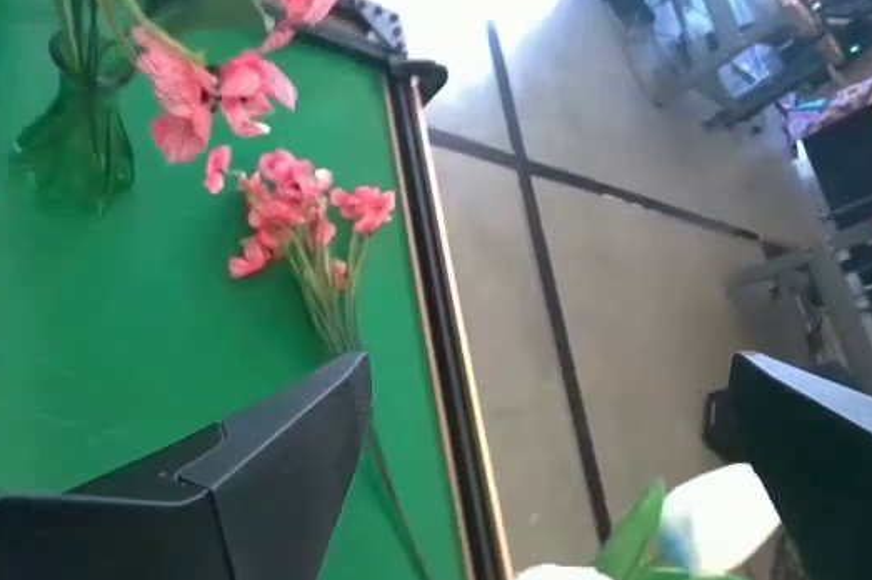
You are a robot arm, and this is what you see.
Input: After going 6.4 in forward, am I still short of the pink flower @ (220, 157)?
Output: yep
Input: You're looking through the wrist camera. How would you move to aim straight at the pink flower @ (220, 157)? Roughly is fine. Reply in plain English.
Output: 9 in to the left and 0 in up in the end effector's frame.
